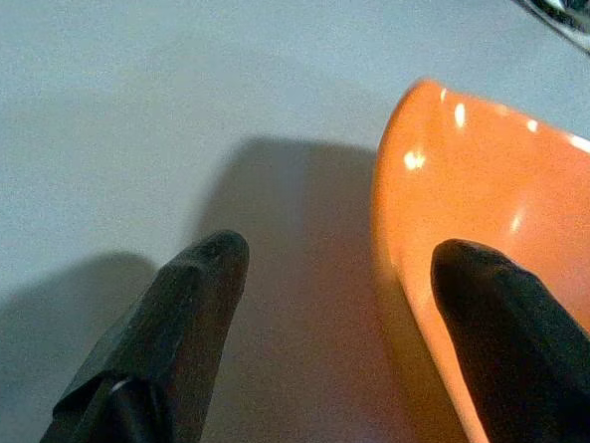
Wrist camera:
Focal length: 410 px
Question: What is the depth value of the spot at column 171, row 294? Tell me briefly.
Answer: Approximately 7.0 centimeters.

Question: Is the gap between the camera and the spot at column 267, row 205 smaller than 8 centimeters? True or false?
Answer: False

Question: How far does the spot at column 489, row 323 lie from the point of view of this shot? Answer in a sentence.
Answer: Its depth is about 7.5 centimeters.

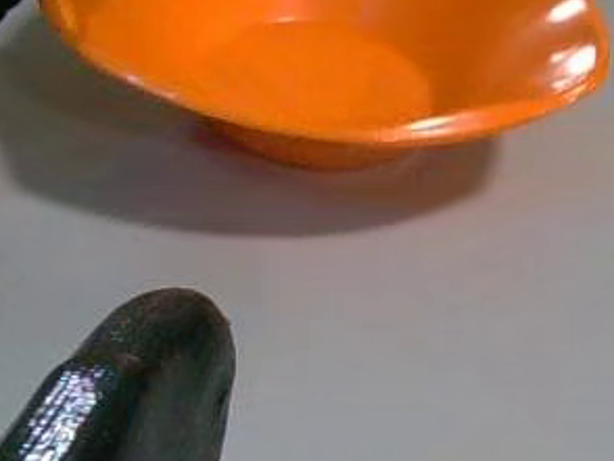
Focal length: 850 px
Question: What is the depth value of the spot at column 560, row 176? Tell me briefly.
Answer: Approximately 29.6 centimeters.

Question: Is the gap between the camera and the spot at column 393, row 318 smaller than 14 centimeters? True or false?
Answer: False

Question: How far does the spot at column 343, row 84 lie from the point of view of this shot? Answer in a sentence.
Answer: Its depth is about 33.4 centimeters.

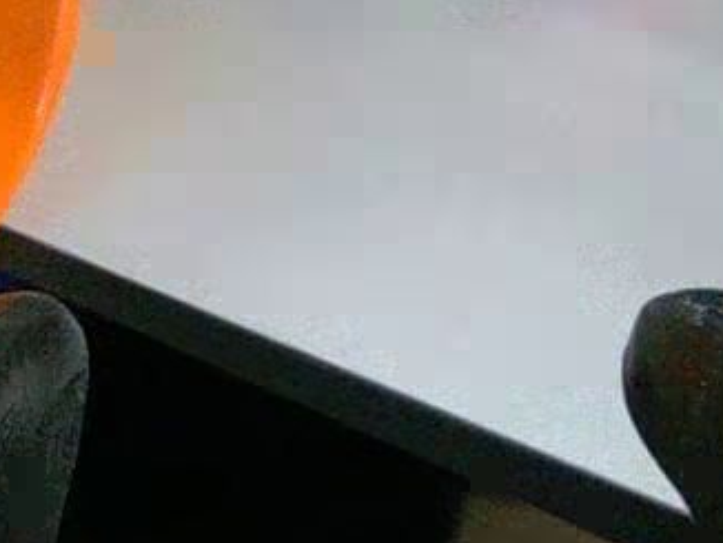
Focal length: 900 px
Question: What is the depth value of the spot at column 309, row 388? Tell me briefly.
Answer: Approximately 20.7 centimeters.

Question: Is the gap between the camera and the spot at column 273, row 371 smaller than 47 centimeters? True or false?
Answer: True

Question: How far does the spot at column 63, row 9 lie from the point of view of this shot? Answer in a sentence.
Answer: Its depth is about 23.6 centimeters.

